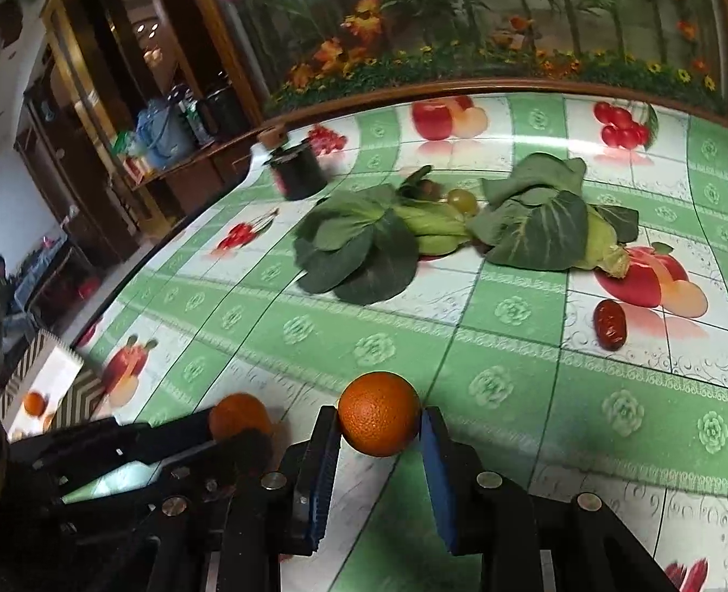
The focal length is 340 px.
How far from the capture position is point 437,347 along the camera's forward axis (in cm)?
17.5

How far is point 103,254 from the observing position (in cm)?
296.1

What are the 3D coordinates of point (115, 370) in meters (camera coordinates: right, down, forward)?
(-0.248, 0.065, 0.260)

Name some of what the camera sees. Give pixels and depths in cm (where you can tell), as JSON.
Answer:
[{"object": "green grape", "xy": [461, 200], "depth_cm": 24.3}, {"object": "leafy greens", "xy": [366, 250], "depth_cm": 22.0}, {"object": "red date", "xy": [609, 323], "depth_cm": 13.6}, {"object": "patterned box", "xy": [53, 380]}]

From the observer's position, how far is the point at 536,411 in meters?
0.132

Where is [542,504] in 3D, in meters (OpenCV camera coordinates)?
(0.045, 0.052, 0.064)

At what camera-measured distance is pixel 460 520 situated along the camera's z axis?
61 mm

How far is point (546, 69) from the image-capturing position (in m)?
0.725

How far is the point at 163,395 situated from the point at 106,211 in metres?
3.893

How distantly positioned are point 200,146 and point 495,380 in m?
1.707

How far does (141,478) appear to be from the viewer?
0.528 feet

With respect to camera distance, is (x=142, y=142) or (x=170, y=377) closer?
(x=170, y=377)

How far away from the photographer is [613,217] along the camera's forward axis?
0.195m

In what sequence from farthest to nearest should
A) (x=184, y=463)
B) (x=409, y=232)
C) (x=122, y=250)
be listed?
(x=122, y=250) > (x=409, y=232) > (x=184, y=463)

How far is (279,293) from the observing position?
0.253m

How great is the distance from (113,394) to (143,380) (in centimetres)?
4.7

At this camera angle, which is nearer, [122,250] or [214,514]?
[214,514]

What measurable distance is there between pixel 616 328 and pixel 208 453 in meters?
0.198
